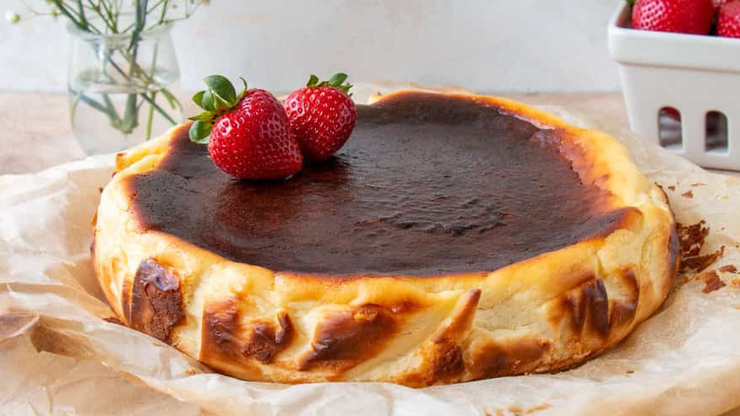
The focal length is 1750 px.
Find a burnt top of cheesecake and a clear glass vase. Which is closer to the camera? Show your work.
Burnt top of cheesecake: at (391, 194), depth ~ 72.7 cm
Clear glass vase: at (122, 87), depth ~ 92.0 cm
Depths: 72.7 < 92.0
Closer: burnt top of cheesecake
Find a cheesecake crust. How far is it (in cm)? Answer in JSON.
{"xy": [394, 250], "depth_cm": 67.2}
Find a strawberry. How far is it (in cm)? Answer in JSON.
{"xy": [246, 132], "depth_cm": 70.8}
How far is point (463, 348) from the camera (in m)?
0.640
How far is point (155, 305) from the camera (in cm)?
66.4
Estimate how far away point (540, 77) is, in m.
1.080
